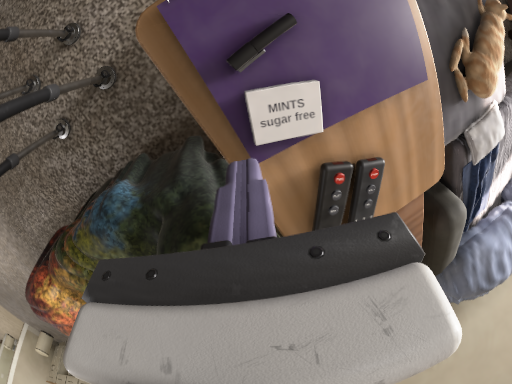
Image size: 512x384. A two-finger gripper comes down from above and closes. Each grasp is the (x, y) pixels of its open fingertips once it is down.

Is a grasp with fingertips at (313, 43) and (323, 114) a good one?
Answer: No

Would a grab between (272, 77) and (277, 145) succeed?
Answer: Yes

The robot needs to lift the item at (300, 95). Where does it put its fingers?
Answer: [[279, 74], [289, 144]]

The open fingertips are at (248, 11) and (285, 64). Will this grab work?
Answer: Yes

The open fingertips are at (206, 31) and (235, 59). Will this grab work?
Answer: No

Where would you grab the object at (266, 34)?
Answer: [[249, 27], [275, 57]]

